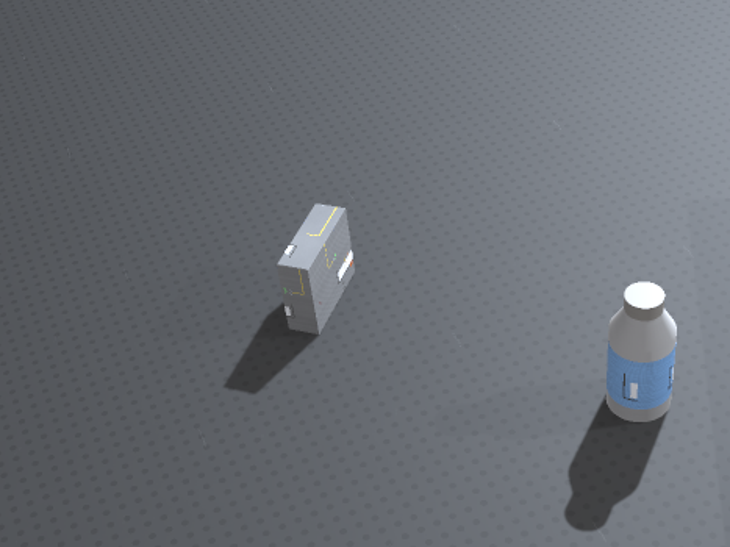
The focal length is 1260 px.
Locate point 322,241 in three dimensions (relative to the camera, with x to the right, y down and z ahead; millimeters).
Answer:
(-37, -28, 1100)

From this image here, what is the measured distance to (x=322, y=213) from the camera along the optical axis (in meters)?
1.129

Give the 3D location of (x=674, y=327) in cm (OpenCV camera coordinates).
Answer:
(23.7, 4.1, 96.7)

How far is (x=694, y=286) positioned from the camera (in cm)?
111.9

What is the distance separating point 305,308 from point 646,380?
304 millimetres

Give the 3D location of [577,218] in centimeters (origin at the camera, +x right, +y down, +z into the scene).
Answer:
(20.3, -5.3, 120.8)

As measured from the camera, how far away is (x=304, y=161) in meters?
1.324

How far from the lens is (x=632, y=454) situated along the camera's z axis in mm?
984

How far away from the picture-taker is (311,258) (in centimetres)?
108.4

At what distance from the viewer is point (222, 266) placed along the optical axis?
3.967ft

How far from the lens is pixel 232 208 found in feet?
4.187

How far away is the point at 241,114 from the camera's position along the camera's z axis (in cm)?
140.3

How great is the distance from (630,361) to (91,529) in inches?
17.26

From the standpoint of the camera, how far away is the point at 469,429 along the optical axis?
1021 mm
